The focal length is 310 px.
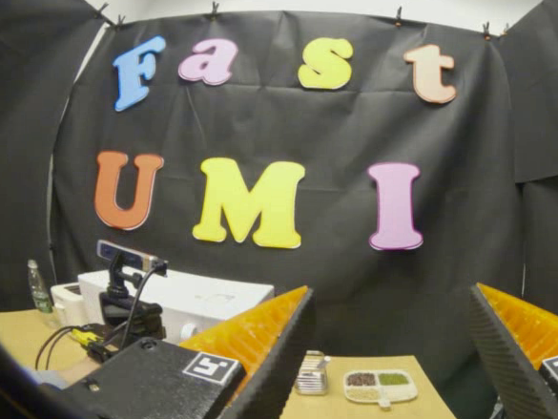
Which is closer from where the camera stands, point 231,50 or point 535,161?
point 535,161

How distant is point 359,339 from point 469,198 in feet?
2.139

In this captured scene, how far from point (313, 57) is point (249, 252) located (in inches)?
32.78

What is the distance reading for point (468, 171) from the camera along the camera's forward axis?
0.875 metres

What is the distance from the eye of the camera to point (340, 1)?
3.718 feet

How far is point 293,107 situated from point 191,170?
0.436 metres

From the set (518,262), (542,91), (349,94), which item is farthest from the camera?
(349,94)

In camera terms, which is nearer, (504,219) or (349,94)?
(504,219)

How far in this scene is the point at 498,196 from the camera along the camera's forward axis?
826 mm

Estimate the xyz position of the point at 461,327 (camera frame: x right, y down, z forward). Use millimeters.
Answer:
(563, 481, 836)

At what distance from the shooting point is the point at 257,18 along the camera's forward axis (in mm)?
1101

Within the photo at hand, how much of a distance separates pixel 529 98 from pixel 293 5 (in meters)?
1.117

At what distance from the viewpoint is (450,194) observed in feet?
2.931

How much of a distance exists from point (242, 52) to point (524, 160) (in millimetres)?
1154

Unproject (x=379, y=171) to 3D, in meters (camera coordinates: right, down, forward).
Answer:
(0.319, -0.138, 0.940)

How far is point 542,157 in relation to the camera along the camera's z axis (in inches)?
26.13

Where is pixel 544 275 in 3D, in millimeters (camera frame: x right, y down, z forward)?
(751, 264, 647)

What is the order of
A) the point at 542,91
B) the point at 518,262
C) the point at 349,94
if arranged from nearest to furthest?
the point at 542,91, the point at 518,262, the point at 349,94

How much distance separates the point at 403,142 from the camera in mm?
941

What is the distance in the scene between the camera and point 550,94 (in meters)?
0.596

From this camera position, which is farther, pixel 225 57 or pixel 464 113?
pixel 225 57

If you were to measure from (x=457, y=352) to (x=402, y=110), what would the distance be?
99.9 centimetres

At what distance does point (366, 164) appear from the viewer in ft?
3.147
